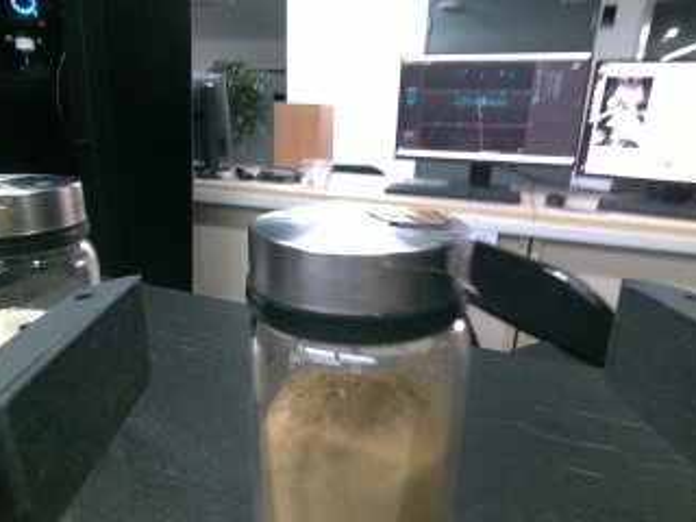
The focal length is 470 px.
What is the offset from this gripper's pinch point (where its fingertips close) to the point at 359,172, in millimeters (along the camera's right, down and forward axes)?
(46, -390, 1954)

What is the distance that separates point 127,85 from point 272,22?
9.446 ft

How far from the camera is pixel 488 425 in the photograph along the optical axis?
1.362ft

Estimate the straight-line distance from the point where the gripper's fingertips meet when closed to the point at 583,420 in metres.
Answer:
0.392

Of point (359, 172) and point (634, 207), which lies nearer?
point (634, 207)

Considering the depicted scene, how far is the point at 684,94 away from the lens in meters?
1.382

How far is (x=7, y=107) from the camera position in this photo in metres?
1.244

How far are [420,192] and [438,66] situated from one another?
1.466 ft

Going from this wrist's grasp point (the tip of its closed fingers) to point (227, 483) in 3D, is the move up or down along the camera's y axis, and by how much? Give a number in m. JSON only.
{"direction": "down", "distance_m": 0.158}

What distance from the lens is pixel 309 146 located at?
12.155 feet

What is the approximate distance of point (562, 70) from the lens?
59.02 inches

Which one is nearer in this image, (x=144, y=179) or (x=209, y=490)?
(x=209, y=490)

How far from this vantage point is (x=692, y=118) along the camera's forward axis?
1386 millimetres

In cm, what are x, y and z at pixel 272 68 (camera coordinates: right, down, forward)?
(-62.6, -160.3, 391.8)

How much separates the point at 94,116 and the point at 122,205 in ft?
0.856

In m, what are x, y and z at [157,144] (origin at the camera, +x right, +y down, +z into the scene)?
(-0.544, -0.333, 1.335)

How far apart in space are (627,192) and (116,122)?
163.8 cm

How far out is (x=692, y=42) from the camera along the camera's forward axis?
2.689m

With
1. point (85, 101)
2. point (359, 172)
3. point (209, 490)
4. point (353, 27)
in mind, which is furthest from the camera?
point (353, 27)

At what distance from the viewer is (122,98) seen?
130.9 centimetres

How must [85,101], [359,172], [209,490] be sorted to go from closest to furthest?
[209,490] < [85,101] < [359,172]

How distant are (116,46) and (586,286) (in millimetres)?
1295

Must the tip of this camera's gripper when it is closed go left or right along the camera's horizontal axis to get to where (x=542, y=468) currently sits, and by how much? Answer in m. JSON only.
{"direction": "right", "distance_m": 0.145}

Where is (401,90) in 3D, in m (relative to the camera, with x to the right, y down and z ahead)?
(0.187, -0.602, 1.673)

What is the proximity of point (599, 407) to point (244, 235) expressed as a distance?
1386mm

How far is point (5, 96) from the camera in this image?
1237mm

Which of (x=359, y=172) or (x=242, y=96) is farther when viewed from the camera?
(x=242, y=96)
